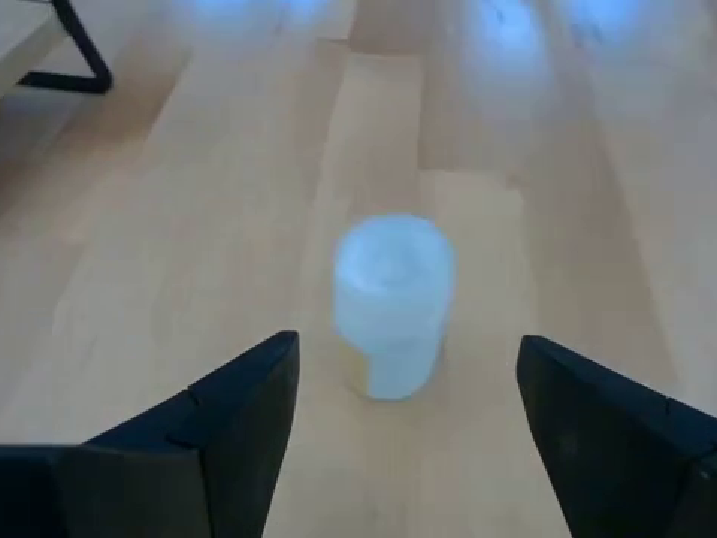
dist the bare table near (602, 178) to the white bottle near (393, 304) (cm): 16.0
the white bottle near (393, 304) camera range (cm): 12.2
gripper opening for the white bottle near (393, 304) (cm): 3.1
